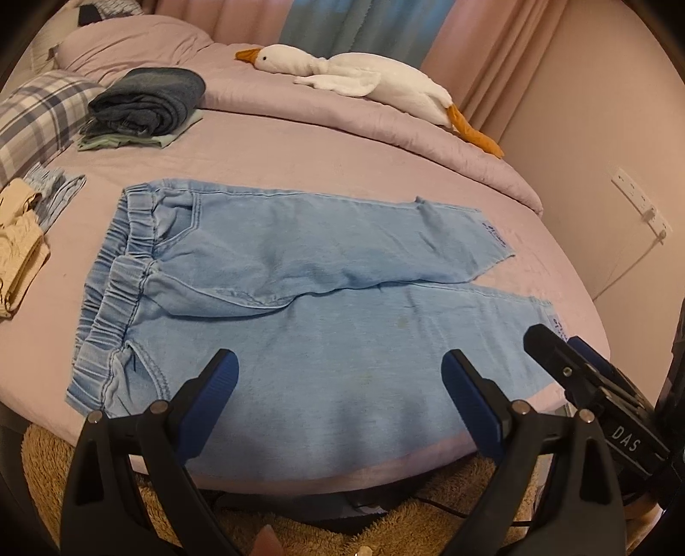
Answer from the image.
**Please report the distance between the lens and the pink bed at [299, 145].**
47.3 cm

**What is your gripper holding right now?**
My gripper isn't holding anything.

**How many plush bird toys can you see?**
I can see one plush bird toy.

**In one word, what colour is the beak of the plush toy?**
Orange

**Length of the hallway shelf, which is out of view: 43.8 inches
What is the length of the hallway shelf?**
The hallway shelf is 43.8 inches long.

